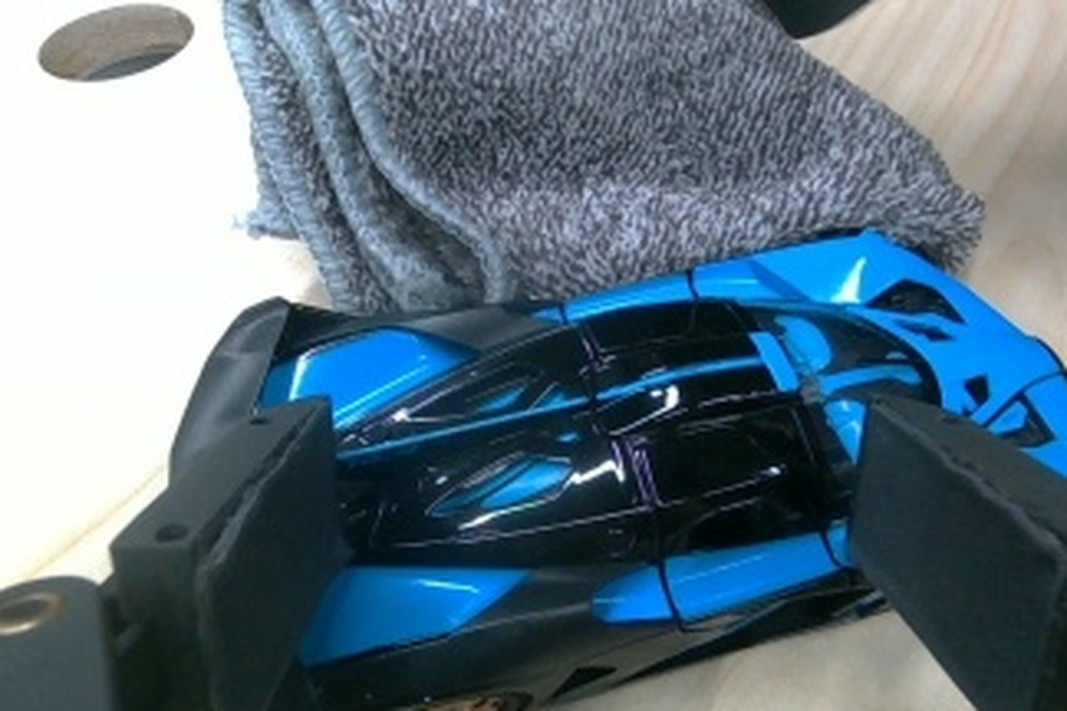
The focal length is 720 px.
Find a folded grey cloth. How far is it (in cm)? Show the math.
Position in the image: (571, 149)
Edge pixels: (255, 156), (936, 156)
Size in the image = 936 - 255 = 681 px
Actual size: about 14.4 cm
Depth = focal length * actual size / size in the image = 720 * 14.4 / 681 = 15.2 cm
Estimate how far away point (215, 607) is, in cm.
6.1
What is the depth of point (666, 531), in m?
0.104
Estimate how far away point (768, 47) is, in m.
0.150
